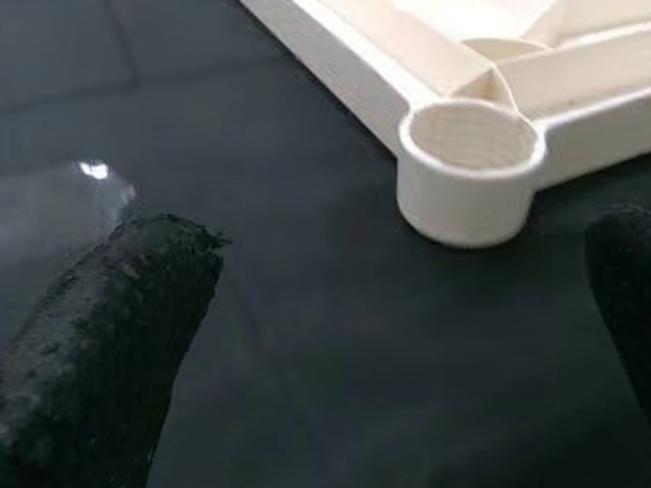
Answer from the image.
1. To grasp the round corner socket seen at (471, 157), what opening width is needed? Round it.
~5 cm
